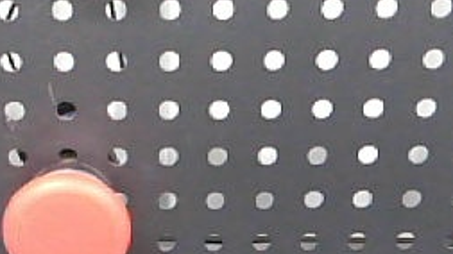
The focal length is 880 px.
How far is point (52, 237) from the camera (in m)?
0.265
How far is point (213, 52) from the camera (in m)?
0.262
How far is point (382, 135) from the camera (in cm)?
27.5
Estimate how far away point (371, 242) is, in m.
0.293
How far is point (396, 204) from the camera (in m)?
0.286
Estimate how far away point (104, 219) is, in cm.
26.2
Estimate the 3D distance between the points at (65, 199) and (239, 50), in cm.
6.8
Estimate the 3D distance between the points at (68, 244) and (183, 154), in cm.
4.6
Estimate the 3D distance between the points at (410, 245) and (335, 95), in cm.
6.2
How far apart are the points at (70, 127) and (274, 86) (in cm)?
6.4
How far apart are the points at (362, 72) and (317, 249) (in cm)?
6.2
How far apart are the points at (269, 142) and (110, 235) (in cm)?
5.8
